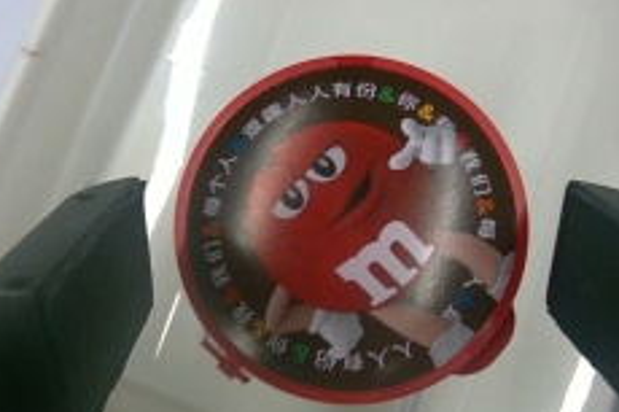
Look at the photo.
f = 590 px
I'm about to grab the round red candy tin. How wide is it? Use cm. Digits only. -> 6.3
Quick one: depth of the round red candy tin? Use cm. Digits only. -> 10.4
